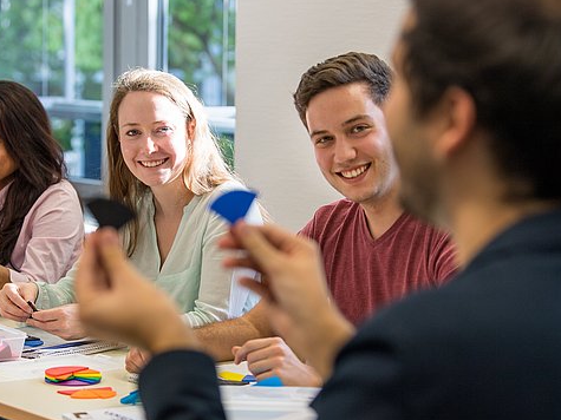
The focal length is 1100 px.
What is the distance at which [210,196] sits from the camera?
2840 mm

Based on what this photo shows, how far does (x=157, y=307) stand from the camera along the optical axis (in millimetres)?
1006

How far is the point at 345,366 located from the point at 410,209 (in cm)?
16

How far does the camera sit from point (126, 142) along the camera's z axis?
285 centimetres

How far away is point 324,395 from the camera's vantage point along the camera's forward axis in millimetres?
928

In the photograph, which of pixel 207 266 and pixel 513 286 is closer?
pixel 513 286

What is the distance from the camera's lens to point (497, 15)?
2.81 ft

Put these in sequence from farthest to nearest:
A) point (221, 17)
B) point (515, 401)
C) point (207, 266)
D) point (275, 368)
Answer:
point (221, 17) → point (207, 266) → point (275, 368) → point (515, 401)

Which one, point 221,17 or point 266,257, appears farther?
point 221,17

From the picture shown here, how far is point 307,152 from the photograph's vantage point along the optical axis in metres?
3.42

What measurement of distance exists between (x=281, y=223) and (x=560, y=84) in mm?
2646

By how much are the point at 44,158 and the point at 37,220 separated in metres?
0.23

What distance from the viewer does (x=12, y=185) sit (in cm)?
327

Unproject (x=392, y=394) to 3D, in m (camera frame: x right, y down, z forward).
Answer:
(0.09, 0.14, 0.86)

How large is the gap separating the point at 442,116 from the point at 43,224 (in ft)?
7.89

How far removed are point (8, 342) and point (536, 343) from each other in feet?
5.86

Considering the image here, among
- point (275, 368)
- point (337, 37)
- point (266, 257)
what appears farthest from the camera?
point (337, 37)

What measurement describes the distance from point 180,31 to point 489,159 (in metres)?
3.72

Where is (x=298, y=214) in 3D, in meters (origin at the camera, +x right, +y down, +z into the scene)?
(0.06, 0.01, 3.44)

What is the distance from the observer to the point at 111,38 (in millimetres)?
4671

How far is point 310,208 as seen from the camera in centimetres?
342

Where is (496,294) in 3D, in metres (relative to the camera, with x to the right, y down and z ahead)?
(0.17, 0.07, 0.88)

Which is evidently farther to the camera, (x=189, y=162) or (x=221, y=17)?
(x=221, y=17)
